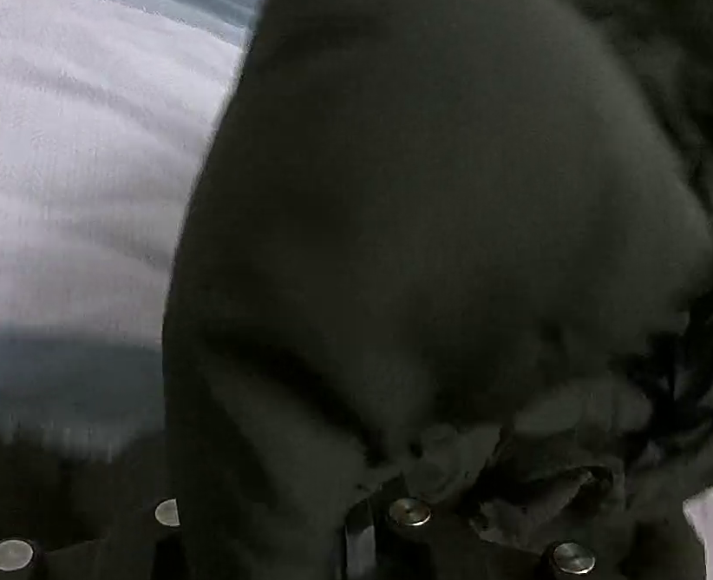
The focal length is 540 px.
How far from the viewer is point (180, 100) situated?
1.157 ft

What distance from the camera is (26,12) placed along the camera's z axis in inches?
12.18

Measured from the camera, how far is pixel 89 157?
0.281 metres

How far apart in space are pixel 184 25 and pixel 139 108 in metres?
0.134

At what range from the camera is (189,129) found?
343mm

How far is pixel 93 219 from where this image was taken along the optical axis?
0.259m

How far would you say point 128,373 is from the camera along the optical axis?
0.627 ft

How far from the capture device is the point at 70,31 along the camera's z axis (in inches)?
12.78

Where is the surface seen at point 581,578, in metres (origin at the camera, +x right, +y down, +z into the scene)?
(0.035, 0.043, 0.068)

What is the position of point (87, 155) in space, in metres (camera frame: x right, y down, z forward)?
(-0.159, -0.080, 0.281)

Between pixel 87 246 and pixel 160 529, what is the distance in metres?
0.209

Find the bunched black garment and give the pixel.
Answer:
(487, 128)

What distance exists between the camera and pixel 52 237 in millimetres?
238
